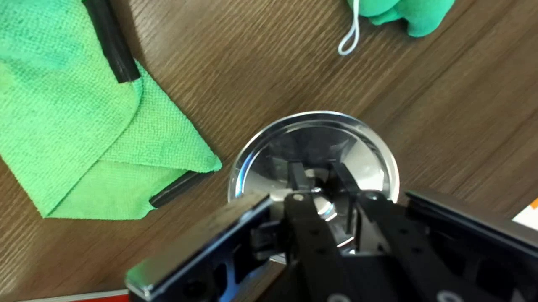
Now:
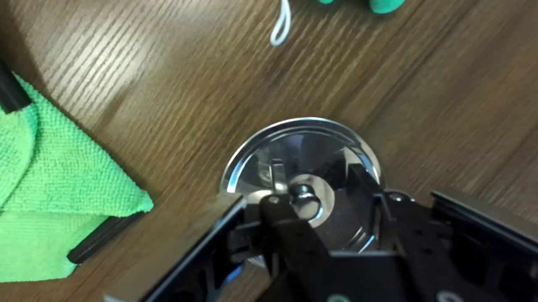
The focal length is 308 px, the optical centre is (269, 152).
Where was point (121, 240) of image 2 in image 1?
[188, 193]
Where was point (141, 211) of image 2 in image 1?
[213, 170]
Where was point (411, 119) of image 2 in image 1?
[424, 119]
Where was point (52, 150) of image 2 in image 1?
[148, 115]
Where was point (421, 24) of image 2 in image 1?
[441, 48]
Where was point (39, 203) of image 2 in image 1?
[131, 156]
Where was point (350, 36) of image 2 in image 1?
[388, 51]
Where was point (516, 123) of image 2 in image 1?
[499, 130]
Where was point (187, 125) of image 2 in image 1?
[254, 106]
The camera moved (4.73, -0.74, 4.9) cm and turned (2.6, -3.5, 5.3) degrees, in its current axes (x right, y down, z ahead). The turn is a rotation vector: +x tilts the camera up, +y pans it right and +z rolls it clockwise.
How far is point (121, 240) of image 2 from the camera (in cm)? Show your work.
Match in image 1: (188, 193)
Lens distortion: small
Without the rotation = (188, 193) rotated by (-2.6, 3.5, -5.3) degrees = (212, 213)
Disparity in x = 212 - 121 = 91 px
Pixels from centre = 212 - 269 = -57 px
Depth = (focal length · move right - pixels from centre · move ahead) / disparity = (308 · 4.73 - (-57) · 4.9) / 91 = (1456.84 - (-279.3)) / 91 = 1736.14 / 91 = 19.1 cm
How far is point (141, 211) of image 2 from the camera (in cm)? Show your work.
Match in image 1: (213, 170)
Lens distortion: small
Without the rotation = (213, 170) rotated by (-2.6, 3.5, -5.3) degrees = (235, 188)
Disparity in x = 235 - 141 = 94 px
Pixels from centre = 235 - 269 = -34 px
Depth = (focal length · move right - pixels from centre · move ahead) / disparity = (308 · 4.73 - (-34) · 4.9) / 94 = (1456.84 - (-166.6)) / 94 = 1623.44 / 94 = 17.3 cm
